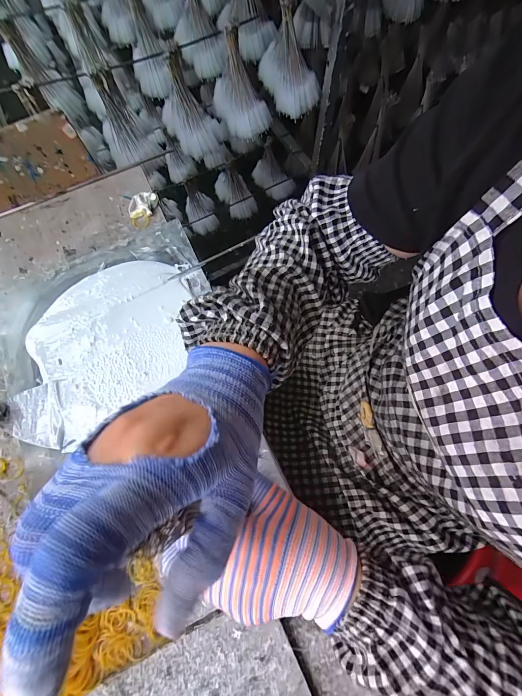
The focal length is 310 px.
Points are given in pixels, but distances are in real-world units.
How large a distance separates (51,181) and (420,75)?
133.9 cm

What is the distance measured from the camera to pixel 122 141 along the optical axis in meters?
0.664

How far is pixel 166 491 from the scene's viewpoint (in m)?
0.124

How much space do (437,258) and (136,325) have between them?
40.7 cm

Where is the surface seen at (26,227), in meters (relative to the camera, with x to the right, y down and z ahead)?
(-0.415, -0.213, 0.540)

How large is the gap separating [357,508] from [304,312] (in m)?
0.321

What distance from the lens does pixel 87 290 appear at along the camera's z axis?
1.607 ft

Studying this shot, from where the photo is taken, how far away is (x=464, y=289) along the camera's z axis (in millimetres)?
217

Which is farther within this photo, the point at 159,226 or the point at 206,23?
the point at 206,23

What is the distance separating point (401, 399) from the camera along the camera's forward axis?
13.71 inches

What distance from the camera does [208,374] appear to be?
19.1cm

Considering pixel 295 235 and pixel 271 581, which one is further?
pixel 295 235

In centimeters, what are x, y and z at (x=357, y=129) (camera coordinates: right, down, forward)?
(38.9, -88.0, 123.0)

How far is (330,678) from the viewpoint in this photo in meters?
0.346

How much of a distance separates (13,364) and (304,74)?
0.861 metres

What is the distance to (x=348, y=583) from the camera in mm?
220

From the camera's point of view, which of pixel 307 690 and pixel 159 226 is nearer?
pixel 307 690

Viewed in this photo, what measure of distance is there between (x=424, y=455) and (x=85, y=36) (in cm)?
105.4

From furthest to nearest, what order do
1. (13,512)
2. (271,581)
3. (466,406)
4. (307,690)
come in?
(13,512) → (307,690) → (466,406) → (271,581)

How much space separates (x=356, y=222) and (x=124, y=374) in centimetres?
37.0

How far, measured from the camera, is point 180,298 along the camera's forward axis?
0.484m

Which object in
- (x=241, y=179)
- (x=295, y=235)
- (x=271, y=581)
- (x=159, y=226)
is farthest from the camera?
(x=241, y=179)

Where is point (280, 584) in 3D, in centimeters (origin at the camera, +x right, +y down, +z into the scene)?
(1.4, 16.9, 21.7)
